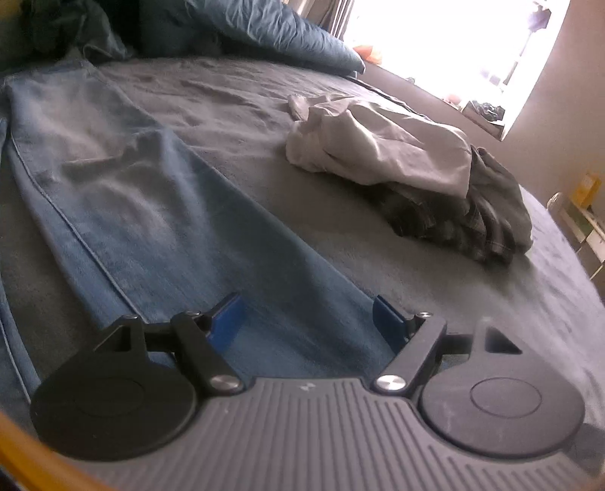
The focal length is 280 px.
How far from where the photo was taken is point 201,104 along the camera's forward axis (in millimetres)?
345

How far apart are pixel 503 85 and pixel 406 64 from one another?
0.89 meters

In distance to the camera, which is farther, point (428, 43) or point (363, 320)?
point (428, 43)

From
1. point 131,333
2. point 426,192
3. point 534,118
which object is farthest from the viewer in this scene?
point 534,118

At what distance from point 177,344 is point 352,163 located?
0.764 ft

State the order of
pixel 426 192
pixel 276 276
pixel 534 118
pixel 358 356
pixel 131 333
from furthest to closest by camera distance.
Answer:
pixel 534 118 → pixel 426 192 → pixel 276 276 → pixel 358 356 → pixel 131 333

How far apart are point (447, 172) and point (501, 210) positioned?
0.16 meters

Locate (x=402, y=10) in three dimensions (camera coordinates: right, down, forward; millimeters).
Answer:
(802, -1926, 1699)

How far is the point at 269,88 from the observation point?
51.1 cm

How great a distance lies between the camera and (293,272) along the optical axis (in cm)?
17.2

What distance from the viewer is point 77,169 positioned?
0.17 m

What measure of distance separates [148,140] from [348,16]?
208.3 centimetres

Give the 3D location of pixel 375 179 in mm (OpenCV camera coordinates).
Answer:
(67, -59, 270)

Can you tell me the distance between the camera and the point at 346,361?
12.6 centimetres

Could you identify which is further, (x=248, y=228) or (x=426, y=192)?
(x=426, y=192)

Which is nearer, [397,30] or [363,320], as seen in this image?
[363,320]

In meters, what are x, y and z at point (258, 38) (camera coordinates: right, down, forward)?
(-0.138, -0.571, 0.652)

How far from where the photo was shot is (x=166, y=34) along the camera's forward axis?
457 millimetres

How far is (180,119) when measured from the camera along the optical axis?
287 millimetres

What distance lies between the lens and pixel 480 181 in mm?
346

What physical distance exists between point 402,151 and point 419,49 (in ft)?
7.75

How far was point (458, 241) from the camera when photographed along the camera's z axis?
281 mm

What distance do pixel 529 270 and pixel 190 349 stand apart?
18.26 inches
